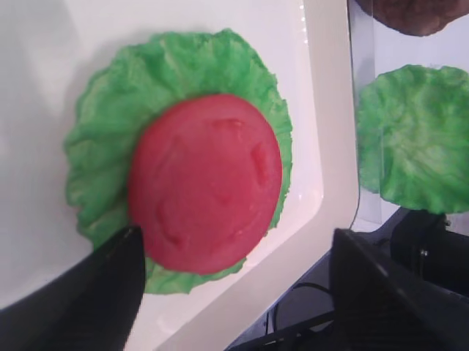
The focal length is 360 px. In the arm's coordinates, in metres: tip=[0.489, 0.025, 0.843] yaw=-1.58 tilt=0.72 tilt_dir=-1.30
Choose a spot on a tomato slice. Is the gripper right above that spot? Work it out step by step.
Tomato slice: pixel (205, 182)
Spot straight below the gripper: (192, 220)
Offset right in the picture ≈ 0.006 m
Offset up in the picture ≈ 0.015 m
Picture right, in the arm's axes = (cos(yaw), sin(yaw)) = (cos(-1.58), sin(-1.58)) = (-0.009, -1.000)
Picture up, in the arm's axes = (-sin(yaw), cos(yaw)) = (1.000, -0.009)
Move = offset right × picture right + offset up × picture up = 0.006 × (-0.009, -1.000) + 0.015 × (1.000, -0.009) = (0.015, -0.006) m
Target = tip + move = (0.489, 0.025) + (0.015, -0.006) = (0.504, 0.019) m
Distance to move = √(0.015² + (-0.006)²) = 0.016 m
Lined up (within 0.02 m)? 0.016 < 0.02, so yes
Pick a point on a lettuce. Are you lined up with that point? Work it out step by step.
Lettuce: pixel (109, 138)
Spot straight below the gripper: (192, 220)
Offset right in the picture ≈ -0.025 m
Offset up in the picture ≈ 0.034 m
Picture right, in the arm's axes = (cos(yaw), sin(yaw)) = (cos(-1.58), sin(-1.58)) = (-0.009, -1.000)
Picture up, in the arm's axes = (-sin(yaw), cos(yaw)) = (1.000, -0.009)
Move = offset right × picture right + offset up × picture up = -0.025 × (-0.009, -1.000) + 0.034 × (1.000, -0.009) = (0.034, 0.025) m
Target = tip + move = (0.489, 0.025) + (0.034, 0.025) = (0.523, 0.050) m
Distance to move = √(0.034² + 0.025²) = 0.042 m
Lined up (within 0.02 m)? 0.042 ≥ 0.02, so no
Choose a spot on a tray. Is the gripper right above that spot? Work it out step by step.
Tray: pixel (326, 146)
Spot straight below the gripper: (192, 220)
Offset right in the picture ≈ 0.147 m
Offset up in the picture ≈ 0.010 m
Picture right, in the arm's axes = (cos(yaw), sin(yaw)) = (cos(-1.58), sin(-1.58)) = (-0.009, -1.000)
Picture up, in the arm's axes = (-sin(yaw), cos(yaw)) = (1.000, -0.009)
Move = offset right × picture right + offset up × picture up = 0.147 × (-0.009, -1.000) + 0.010 × (1.000, -0.009) = (0.009, -0.147) m
Target = tip + move = (0.489, 0.025) + (0.009, -0.147) = (0.498, -0.122) m
Distance to move = √(0.009² + (-0.147)²) = 0.147 m
Lined up (within 0.02 m)? 0.147 ≥ 0.02, so no
